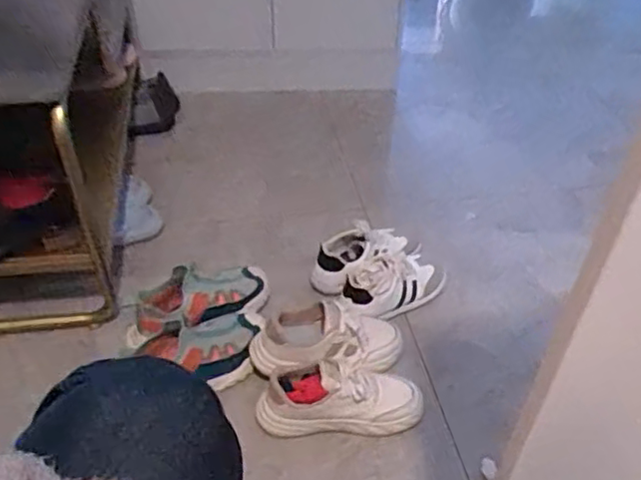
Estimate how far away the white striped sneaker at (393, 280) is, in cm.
110.9
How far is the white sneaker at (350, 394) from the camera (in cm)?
93.1
